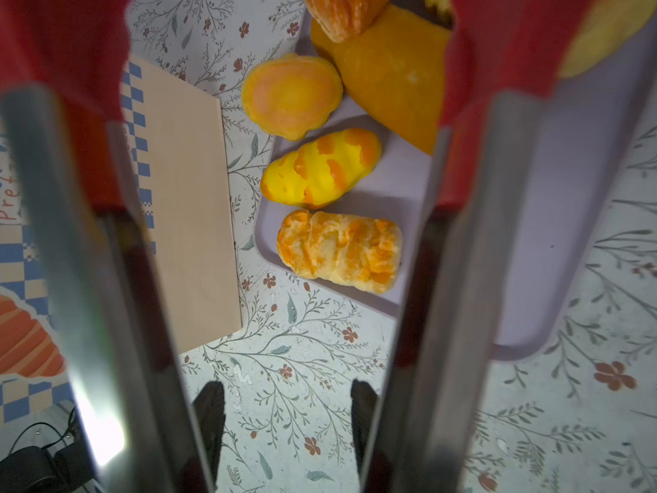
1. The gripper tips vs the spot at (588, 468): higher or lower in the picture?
higher
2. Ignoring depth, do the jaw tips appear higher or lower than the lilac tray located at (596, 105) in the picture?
lower
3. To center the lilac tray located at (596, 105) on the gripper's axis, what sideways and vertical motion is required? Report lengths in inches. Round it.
8 right and 3 up
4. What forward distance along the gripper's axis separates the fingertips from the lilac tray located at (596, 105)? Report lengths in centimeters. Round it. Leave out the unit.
14
